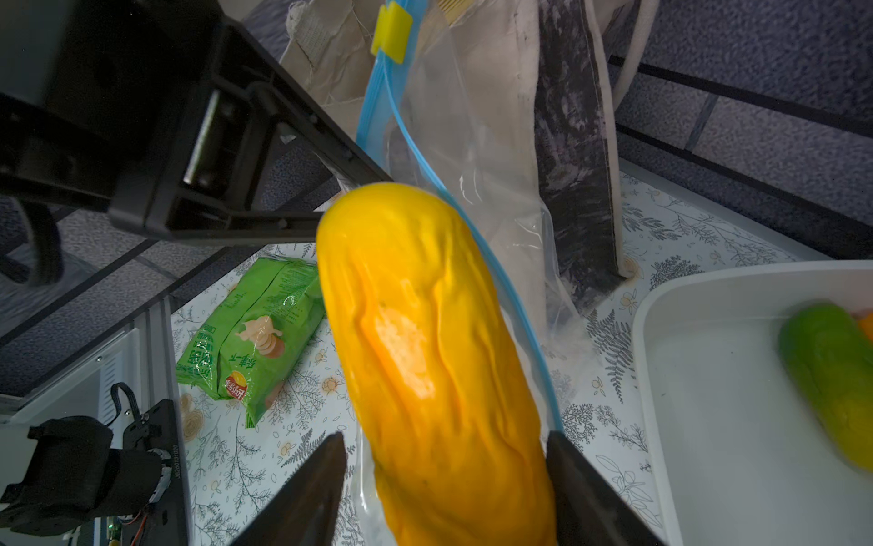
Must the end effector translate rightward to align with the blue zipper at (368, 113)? No
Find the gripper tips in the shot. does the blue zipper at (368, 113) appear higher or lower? The blue zipper at (368, 113) is higher in the shot.
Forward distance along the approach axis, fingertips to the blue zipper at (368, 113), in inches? Something like 2.7 inches.
